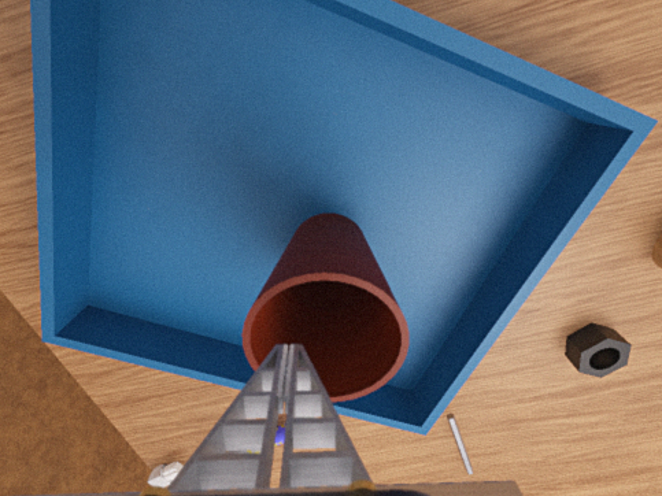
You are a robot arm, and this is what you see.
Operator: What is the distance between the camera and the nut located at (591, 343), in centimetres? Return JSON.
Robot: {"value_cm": 23.0}
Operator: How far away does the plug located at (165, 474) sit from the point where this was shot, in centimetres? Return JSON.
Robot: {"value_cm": 30.8}
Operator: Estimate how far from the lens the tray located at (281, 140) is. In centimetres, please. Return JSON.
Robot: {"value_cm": 18.5}
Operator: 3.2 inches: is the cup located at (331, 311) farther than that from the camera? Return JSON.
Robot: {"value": true}
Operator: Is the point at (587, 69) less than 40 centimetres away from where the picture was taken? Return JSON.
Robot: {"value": true}
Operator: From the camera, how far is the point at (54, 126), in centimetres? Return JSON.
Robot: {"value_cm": 15.5}
